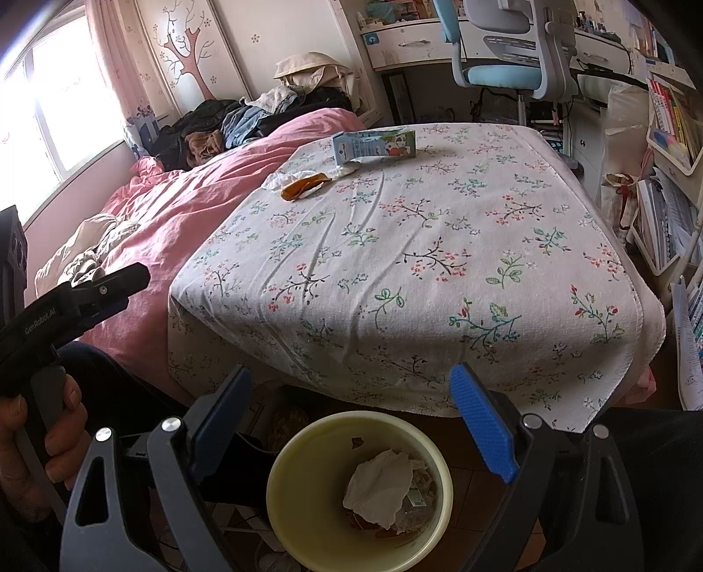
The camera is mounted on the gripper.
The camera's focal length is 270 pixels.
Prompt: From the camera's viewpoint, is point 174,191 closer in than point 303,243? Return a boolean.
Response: false

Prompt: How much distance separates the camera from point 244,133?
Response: about 89.9 cm

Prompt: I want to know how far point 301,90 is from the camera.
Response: about 87.1 cm

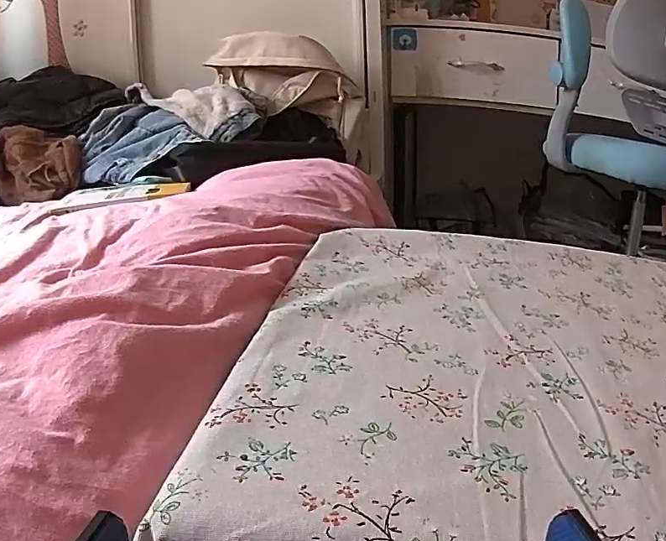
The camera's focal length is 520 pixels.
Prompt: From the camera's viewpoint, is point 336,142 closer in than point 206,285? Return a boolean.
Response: false

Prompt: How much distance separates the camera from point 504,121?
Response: about 168.4 cm

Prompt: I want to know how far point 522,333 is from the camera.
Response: about 42.6 cm

